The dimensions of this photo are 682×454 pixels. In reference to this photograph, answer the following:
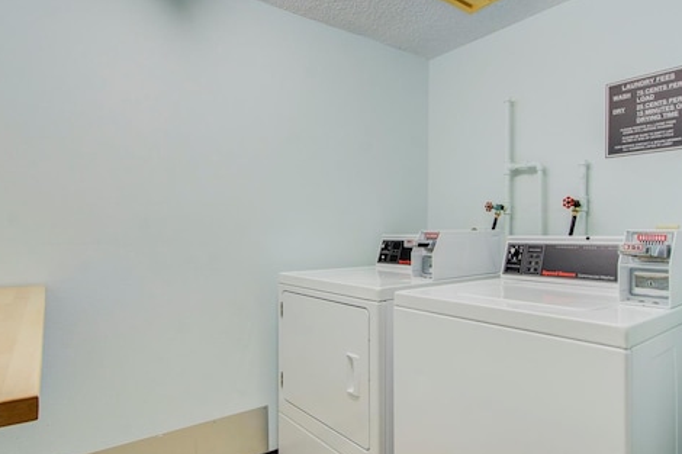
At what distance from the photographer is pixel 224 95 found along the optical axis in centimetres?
199

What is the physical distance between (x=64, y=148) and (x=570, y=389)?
1.85m

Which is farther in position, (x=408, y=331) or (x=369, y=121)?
(x=369, y=121)

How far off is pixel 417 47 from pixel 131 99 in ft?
6.00

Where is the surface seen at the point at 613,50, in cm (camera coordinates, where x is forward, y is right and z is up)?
(207, 128, 85)

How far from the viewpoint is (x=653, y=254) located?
131cm

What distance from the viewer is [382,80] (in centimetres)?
266

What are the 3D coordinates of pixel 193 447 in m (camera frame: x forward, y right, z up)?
(1.89, -0.68, -1.00)

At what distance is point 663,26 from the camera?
1.92 meters

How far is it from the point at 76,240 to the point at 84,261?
0.09 metres

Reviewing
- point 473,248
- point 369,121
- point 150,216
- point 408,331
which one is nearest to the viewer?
point 408,331

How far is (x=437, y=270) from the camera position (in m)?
1.88

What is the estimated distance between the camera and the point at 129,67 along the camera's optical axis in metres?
1.71

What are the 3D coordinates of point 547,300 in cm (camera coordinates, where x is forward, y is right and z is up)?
(134, 62, -22)

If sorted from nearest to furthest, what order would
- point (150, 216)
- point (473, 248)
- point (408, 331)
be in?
point (408, 331), point (150, 216), point (473, 248)

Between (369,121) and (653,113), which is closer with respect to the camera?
(653,113)

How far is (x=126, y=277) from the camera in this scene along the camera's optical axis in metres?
1.71

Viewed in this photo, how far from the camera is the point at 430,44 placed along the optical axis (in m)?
2.68

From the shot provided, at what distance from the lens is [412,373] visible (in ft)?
4.61

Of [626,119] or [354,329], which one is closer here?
[354,329]

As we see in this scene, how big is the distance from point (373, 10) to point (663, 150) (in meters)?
1.52

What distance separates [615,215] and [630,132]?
387mm

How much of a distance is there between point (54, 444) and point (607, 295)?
2.09 metres
